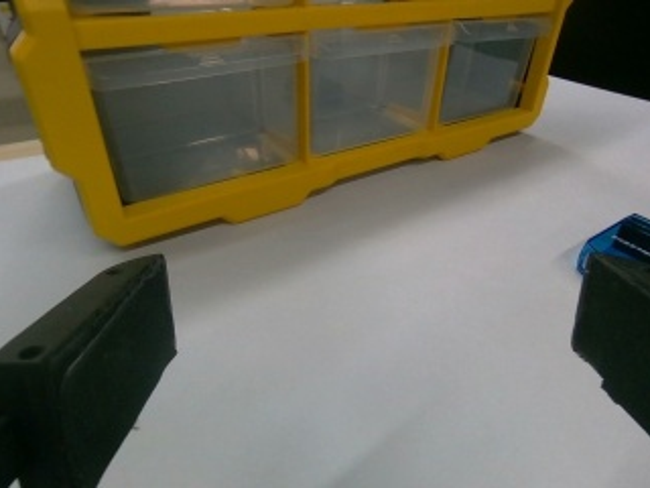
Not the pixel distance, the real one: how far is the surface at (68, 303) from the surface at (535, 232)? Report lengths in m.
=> 0.277 metres.
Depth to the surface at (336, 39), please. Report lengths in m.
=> 0.262 metres.
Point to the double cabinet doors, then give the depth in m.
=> I don't see any double cabinet doors in this image.
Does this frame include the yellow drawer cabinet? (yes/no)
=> Yes.
